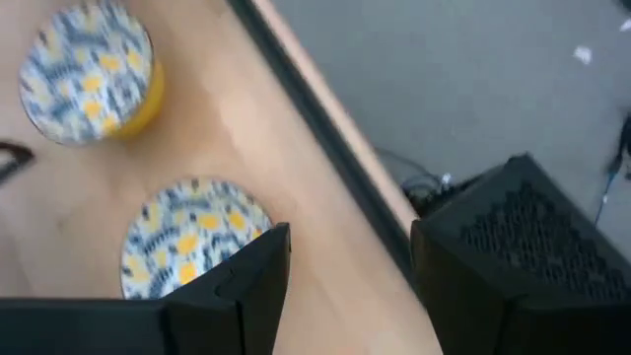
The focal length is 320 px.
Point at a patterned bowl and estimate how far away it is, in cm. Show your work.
Location: (202, 218)
Endpoints: (121, 270), (244, 193)
Apparent size = sqrt((244 - 121)**2 + (270 - 193)**2) = 145 px
Physical size ~ 12.2 cm
Depth = focal length * physical size / apparent size = 320 * 12.2 / 145 = 26.9 cm
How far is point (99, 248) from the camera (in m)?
0.289
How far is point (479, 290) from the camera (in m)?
0.067
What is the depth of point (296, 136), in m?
0.271
